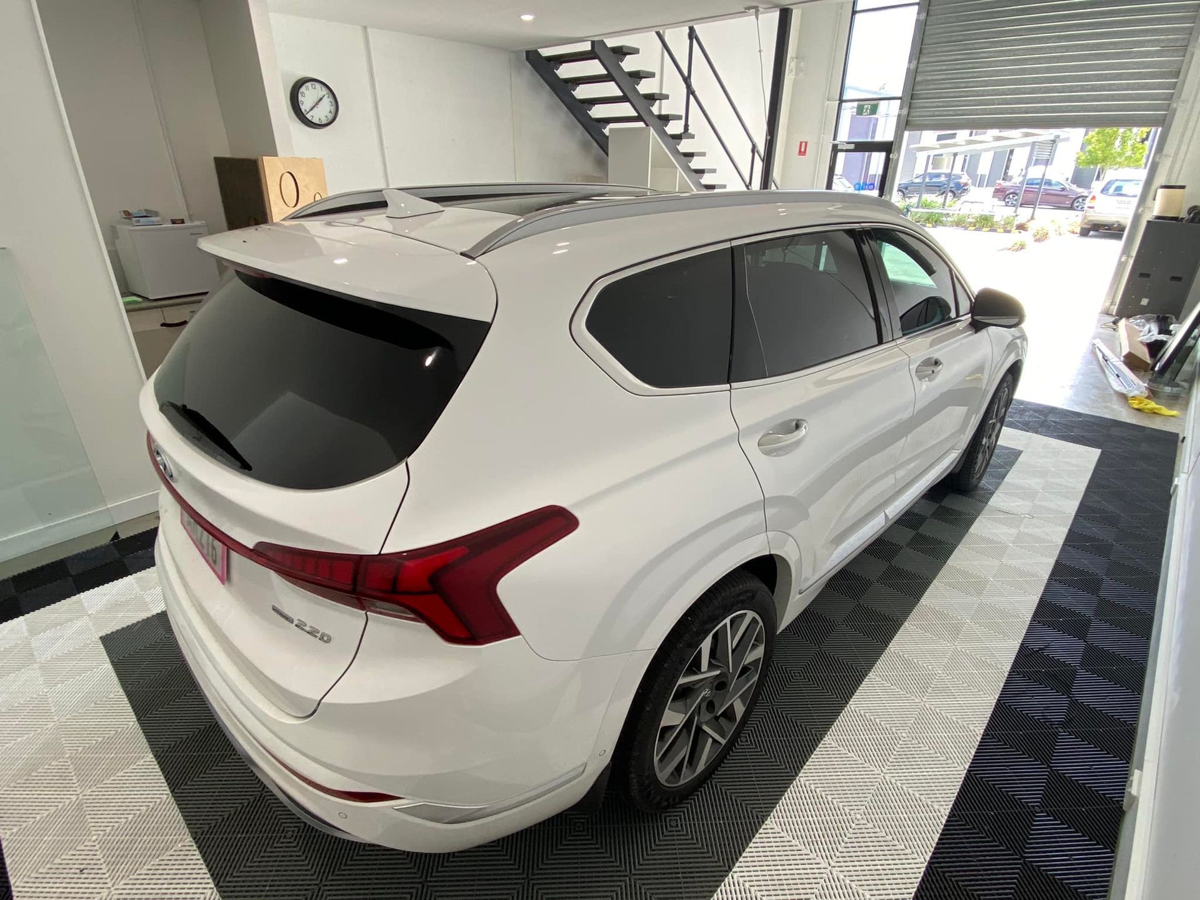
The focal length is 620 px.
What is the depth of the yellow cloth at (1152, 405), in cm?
432.4
